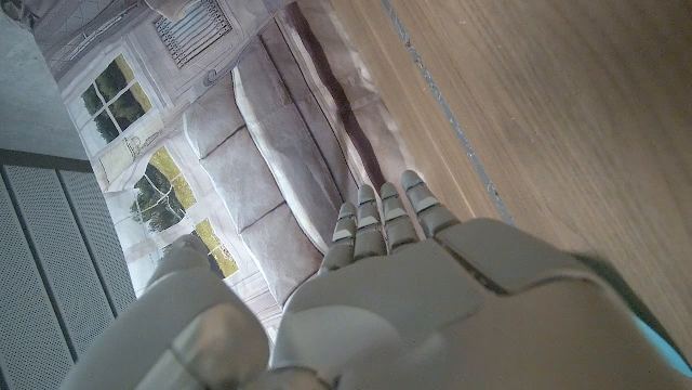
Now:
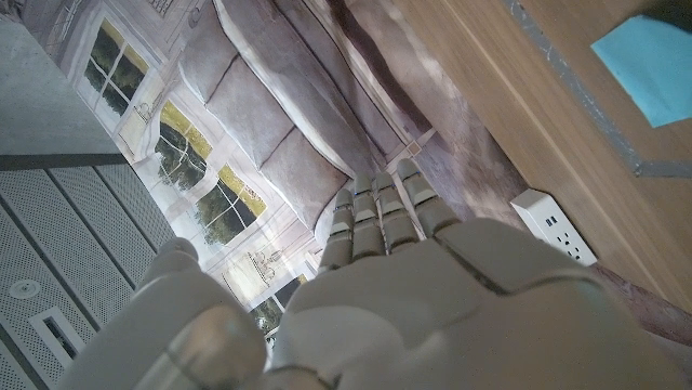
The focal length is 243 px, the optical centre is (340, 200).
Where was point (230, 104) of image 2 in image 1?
[226, 165]
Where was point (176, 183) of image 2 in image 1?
[147, 222]
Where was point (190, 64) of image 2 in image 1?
[196, 121]
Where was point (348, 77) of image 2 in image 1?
[343, 168]
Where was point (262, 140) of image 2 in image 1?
[249, 206]
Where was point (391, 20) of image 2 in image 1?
[388, 130]
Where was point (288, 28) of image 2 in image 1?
[296, 115]
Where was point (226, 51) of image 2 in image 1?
[234, 120]
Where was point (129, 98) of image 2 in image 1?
[122, 128]
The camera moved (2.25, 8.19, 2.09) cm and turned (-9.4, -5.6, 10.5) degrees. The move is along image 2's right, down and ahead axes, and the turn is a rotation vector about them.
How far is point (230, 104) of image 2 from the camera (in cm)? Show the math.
In image 1: (226, 165)
Lens distortion: small, but non-square pixels can throw off triangulation
Estimated depth ~ 56.9 cm
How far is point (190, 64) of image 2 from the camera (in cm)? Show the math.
In image 1: (196, 121)
Lens distortion: small, but non-square pixels can throw off triangulation
Estimated depth ~ 56.8 cm
